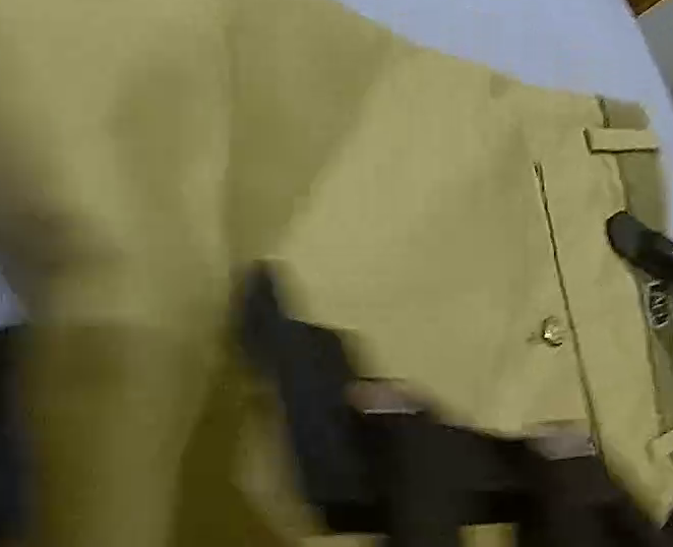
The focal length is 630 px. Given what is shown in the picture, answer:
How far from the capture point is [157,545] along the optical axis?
0.112m

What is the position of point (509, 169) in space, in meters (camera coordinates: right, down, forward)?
(0.069, -0.037, 0.238)

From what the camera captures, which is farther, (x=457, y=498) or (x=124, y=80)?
(x=124, y=80)

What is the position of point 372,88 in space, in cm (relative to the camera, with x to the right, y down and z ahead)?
(1.3, -5.8, 19.6)

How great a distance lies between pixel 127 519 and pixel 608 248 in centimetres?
23.7

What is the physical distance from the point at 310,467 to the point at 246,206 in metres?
0.080

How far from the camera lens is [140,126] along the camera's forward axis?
122 mm

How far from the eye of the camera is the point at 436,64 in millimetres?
230

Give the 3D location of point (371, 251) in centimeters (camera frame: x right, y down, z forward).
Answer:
(1.0, -0.6, 17.6)

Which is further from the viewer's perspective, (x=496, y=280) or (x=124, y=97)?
(x=496, y=280)

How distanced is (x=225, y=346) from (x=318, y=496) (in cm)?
5.6

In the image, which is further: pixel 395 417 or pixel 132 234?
pixel 132 234

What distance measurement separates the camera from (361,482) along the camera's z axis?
0.080 meters

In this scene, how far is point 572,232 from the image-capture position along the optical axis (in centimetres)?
25.6

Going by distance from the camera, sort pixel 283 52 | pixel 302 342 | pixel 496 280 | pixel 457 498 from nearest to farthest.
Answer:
pixel 457 498, pixel 302 342, pixel 283 52, pixel 496 280

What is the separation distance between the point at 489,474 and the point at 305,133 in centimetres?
11.4

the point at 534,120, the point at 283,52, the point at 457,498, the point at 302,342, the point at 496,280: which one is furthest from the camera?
the point at 534,120

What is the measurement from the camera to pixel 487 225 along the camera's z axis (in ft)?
0.710

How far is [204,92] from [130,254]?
0.047 metres

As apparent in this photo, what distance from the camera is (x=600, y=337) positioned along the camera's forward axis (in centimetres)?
25.0

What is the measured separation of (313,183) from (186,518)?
9.1 cm

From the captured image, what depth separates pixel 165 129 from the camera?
0.415 feet

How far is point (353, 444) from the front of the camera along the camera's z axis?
0.085 metres
